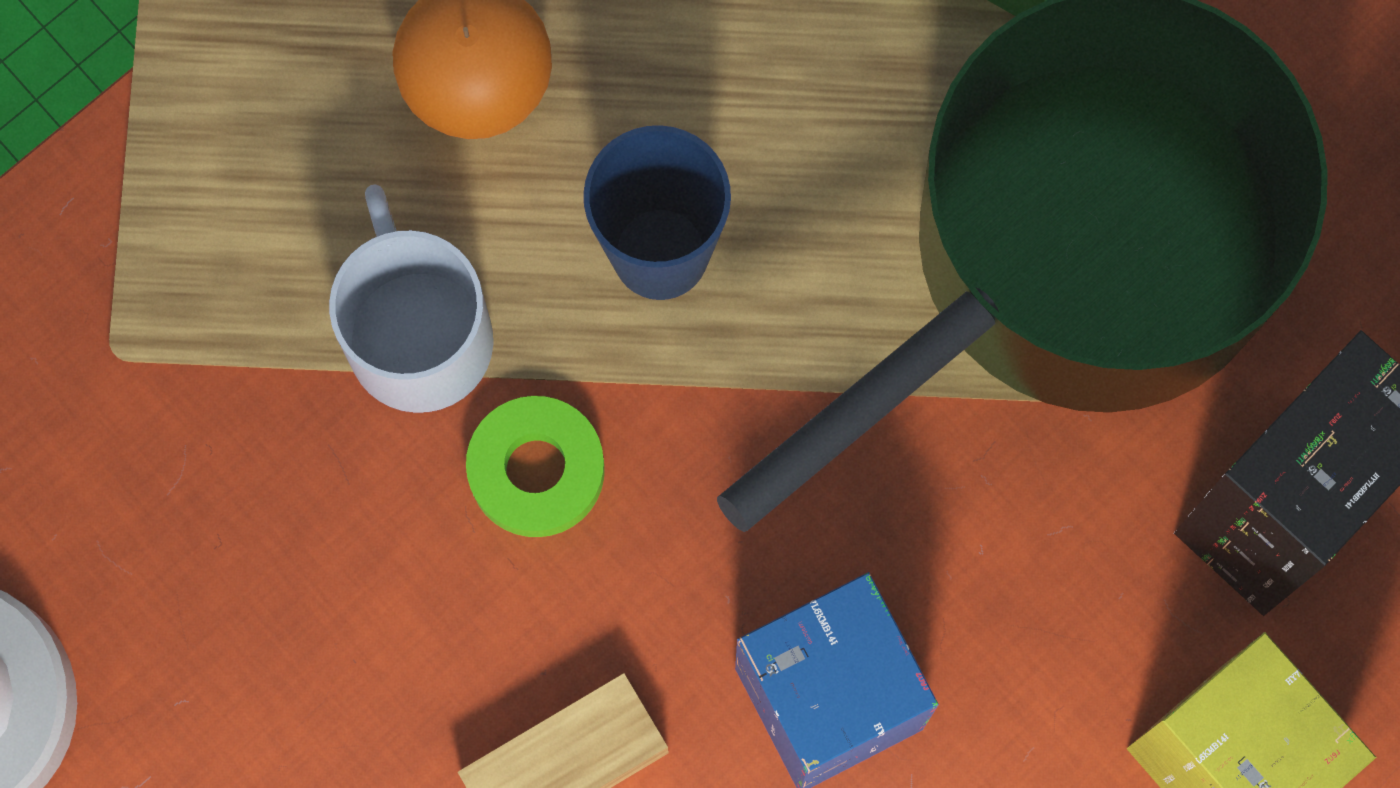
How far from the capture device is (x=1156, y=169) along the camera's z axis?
166.9 centimetres

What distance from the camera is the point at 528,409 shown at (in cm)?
162.9

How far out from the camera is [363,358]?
5.407ft

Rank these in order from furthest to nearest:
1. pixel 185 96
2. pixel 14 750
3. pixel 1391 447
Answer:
1. pixel 185 96
2. pixel 14 750
3. pixel 1391 447

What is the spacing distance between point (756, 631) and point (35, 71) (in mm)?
1139

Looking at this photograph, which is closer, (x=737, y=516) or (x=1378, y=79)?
(x=737, y=516)

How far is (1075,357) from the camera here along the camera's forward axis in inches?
60.36

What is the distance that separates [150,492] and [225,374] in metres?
0.074

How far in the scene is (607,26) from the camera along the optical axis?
1.691 metres

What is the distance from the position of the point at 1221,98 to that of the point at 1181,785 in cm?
37.0

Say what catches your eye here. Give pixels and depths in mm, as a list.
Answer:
- cup (657, 208): 1663 mm

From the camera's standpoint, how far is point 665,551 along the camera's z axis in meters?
1.632

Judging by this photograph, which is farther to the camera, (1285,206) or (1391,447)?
(1285,206)

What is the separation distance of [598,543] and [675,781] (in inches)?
5.17

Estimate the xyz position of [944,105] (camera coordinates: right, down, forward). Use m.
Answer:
(0.123, -0.145, 1.561)

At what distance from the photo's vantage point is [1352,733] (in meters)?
1.479

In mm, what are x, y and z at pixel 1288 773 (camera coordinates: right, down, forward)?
(280, 180, 1475)

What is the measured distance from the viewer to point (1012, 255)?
1659 millimetres
